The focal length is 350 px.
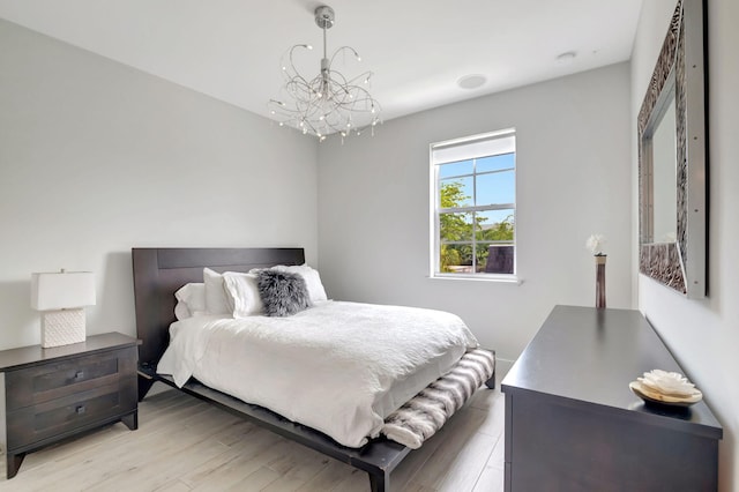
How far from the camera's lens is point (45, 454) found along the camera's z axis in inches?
86.1

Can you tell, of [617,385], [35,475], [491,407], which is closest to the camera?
[617,385]

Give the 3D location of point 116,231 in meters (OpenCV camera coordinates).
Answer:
(-2.03, -0.12, 2.84)

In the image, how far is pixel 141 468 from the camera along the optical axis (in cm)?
204

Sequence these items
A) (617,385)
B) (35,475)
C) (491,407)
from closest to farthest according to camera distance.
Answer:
1. (617,385)
2. (35,475)
3. (491,407)

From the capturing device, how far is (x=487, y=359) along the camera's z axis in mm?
2844

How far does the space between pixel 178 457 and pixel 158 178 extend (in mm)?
2222

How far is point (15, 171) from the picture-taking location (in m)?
2.36

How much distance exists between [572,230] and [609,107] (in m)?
1.05

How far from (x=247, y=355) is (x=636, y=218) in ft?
9.38

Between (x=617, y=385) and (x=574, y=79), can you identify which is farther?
(x=574, y=79)

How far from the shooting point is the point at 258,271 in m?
3.21

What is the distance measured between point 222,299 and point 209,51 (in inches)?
77.0

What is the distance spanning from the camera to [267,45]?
2.63 metres

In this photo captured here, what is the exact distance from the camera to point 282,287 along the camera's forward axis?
3084mm

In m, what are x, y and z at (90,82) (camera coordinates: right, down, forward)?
(-2.13, -1.25, 2.71)

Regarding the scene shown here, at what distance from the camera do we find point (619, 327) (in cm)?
188

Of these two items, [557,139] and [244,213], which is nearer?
[557,139]

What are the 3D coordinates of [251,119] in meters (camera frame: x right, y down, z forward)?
(-1.29, -1.38, 3.88)

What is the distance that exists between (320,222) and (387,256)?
3.71 feet

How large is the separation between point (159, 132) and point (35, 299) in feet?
5.38

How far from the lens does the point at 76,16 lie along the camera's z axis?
2.29 metres

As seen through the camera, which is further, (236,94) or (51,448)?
(236,94)
